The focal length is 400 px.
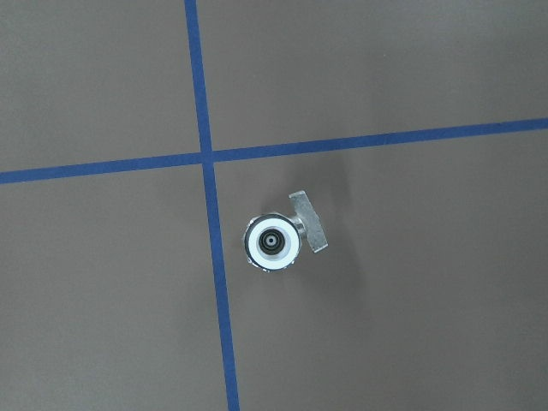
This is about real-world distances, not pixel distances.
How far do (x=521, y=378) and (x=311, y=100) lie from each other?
321 millimetres

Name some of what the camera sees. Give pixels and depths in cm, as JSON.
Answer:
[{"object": "valve", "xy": [274, 242], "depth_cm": 27.1}]

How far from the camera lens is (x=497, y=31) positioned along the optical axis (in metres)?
0.364

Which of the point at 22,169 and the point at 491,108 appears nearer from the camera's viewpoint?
the point at 22,169

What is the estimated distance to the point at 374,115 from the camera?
0.358 meters

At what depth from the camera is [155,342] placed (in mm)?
348

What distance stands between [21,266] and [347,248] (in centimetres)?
28.4

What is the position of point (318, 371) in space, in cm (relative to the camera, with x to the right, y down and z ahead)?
(4.0, 14.7, 35.6)

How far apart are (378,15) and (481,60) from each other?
10.3cm

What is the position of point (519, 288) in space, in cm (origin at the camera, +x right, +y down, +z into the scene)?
(22.6, 7.5, 36.6)

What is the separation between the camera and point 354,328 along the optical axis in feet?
1.173

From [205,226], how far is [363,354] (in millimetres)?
183

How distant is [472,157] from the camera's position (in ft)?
1.191

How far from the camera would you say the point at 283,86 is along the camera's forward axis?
1.160 ft

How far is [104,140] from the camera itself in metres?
0.345

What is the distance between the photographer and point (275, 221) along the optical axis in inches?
10.26
